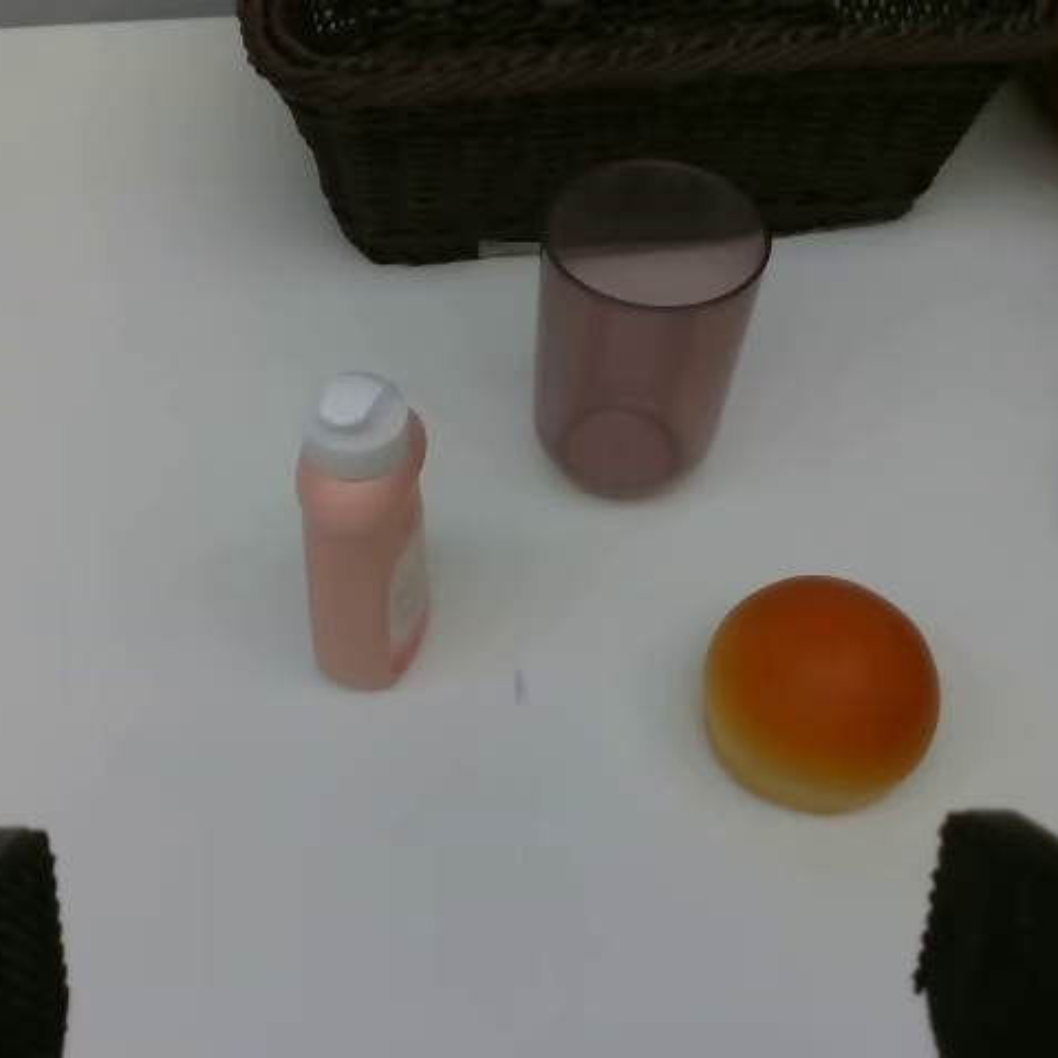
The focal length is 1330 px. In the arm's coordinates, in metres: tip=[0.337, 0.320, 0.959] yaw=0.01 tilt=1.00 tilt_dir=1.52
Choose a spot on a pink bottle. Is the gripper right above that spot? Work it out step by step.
Pink bottle: pixel (366, 541)
Spot straight below the gripper: below the image
Error right in the image ≈ -0.009 m
Error up in the image ≈ 0.153 m
Image right, in the arm's axes = (cos(yaw), sin(yaw)) = (cos(0.01), sin(0.01)) = (1.000, 0.010)
Image up, in the arm's axes = (-sin(yaw), cos(yaw)) = (-0.010, 1.000)
Move = error right * image right + error up * image up = -0.009 * (1.000, 0.010) + 0.153 * (-0.010, 1.000) = (-0.011, 0.153) m
New position = tip + move = (0.337, 0.320) + (-0.011, 0.153) = (0.326, 0.473) m
Length of the move = sqrt((-0.011)^2 + 0.153^2) = 0.153 m
Lined up (within 0.02 m)? 0.153 >= 0.02, so no
